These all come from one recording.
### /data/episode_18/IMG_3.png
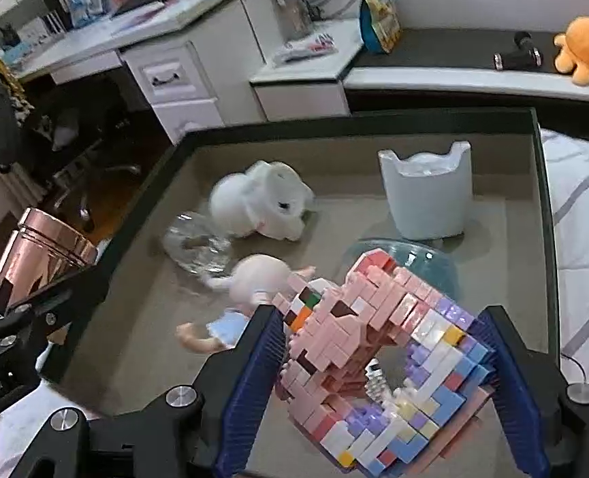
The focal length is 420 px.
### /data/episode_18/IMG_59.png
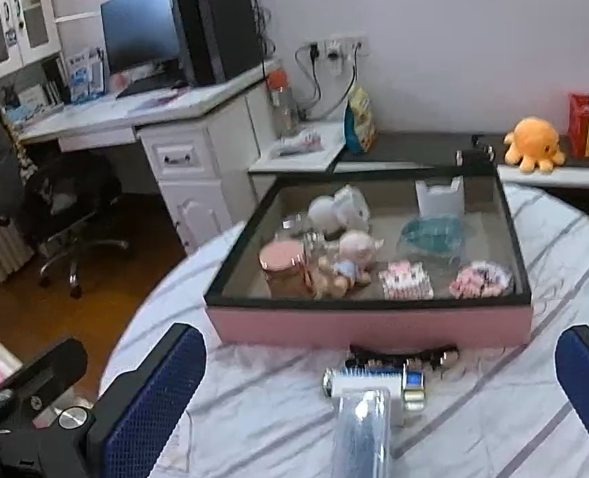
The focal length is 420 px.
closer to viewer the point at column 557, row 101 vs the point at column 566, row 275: The point at column 566, row 275
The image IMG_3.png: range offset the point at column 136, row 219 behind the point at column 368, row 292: 20 centimetres
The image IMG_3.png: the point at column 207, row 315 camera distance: 28 centimetres
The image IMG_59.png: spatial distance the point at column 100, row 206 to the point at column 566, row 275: 193 centimetres
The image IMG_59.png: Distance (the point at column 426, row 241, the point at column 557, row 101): 123 centimetres
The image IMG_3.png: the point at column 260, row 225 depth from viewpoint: 28 centimetres
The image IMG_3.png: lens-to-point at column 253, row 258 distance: 24 centimetres
